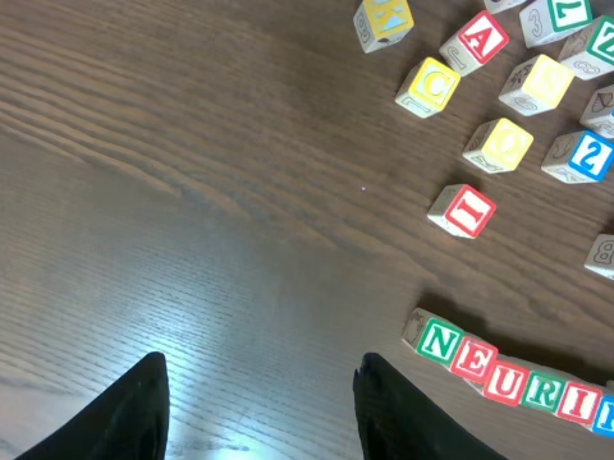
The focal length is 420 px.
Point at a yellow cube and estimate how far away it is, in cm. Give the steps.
Location: (502, 141)
Edge pixels: (476, 132), (520, 161)
Apparent size = √((520 − 476)² + (161 − 132)²) = 53 px
True size ≈ 3.8 cm
Depth = focal length × true size / apparent size = 420 × 3.8 / 53 = 30.1 cm
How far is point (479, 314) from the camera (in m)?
0.342
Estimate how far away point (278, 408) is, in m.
0.344
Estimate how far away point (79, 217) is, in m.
0.329
